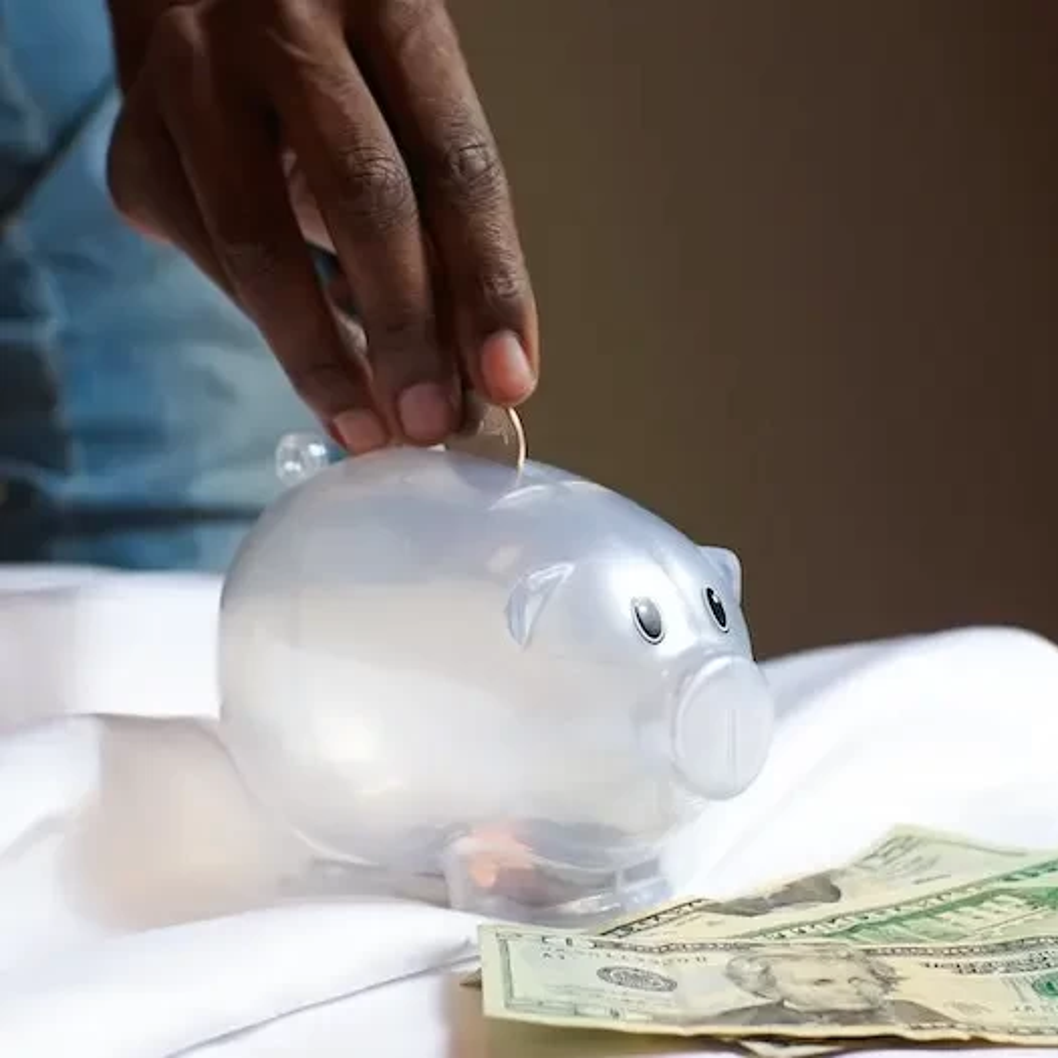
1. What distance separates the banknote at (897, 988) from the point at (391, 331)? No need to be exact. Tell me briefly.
Roughly 7 inches.
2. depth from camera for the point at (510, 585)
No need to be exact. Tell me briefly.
I'd estimate 20 inches.
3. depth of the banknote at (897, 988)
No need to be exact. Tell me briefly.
It's about 18 inches away.
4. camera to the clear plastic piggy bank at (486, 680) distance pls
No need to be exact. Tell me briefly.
I'd say 20 inches.
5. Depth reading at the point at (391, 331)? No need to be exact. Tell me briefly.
22 inches or so.
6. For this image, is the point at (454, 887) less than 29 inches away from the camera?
Yes.
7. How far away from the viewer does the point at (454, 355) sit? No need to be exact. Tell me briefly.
It's roughly 22 inches from the lens.
